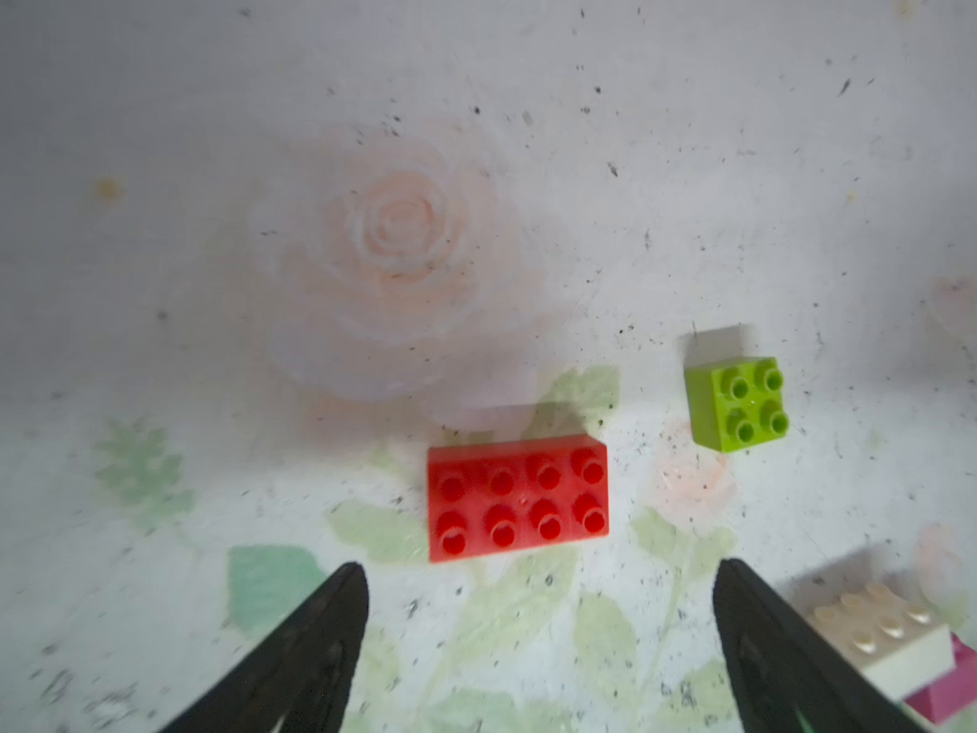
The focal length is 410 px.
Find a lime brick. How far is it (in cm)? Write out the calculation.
Location: (739, 418)
Edge pixels: (690, 411), (781, 397)
Size in pixels = sqrt((781 - 690)**2 + (411 - 397)**2) = 92 px
Actual size ~ 3.7 cm
Distance = focal length * actual size / size in pixels = 410 * 3.7 / 92 = 16.5 cm
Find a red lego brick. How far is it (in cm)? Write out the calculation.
Location: (519, 495)
Edge pixels: (428, 505), (607, 490)
Size in pixels = sqrt((607 - 428)**2 + (505 - 490)**2) = 180 px
Actual size ~ 6.3 cm
Distance = focal length * actual size / size in pixels = 410 * 6.3 / 180 = 14.3 cm
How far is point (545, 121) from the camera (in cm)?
16.6
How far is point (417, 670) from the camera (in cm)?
15.3
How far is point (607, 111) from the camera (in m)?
0.173
